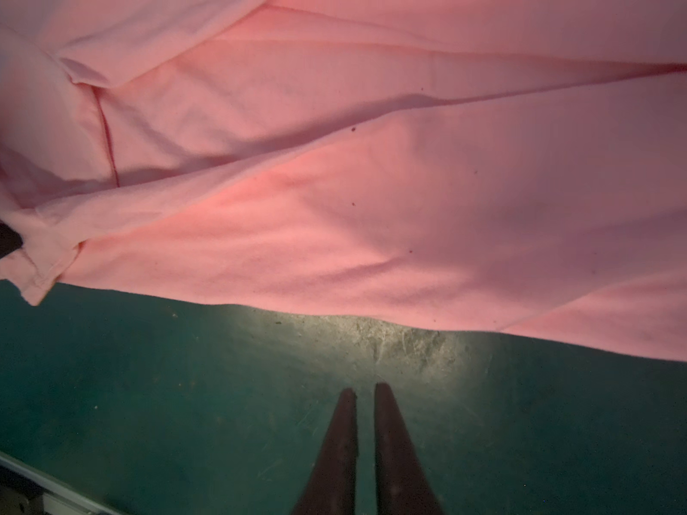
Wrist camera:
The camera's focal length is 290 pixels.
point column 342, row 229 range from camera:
6.1 inches
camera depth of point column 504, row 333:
5.8 inches
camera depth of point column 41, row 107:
7.4 inches
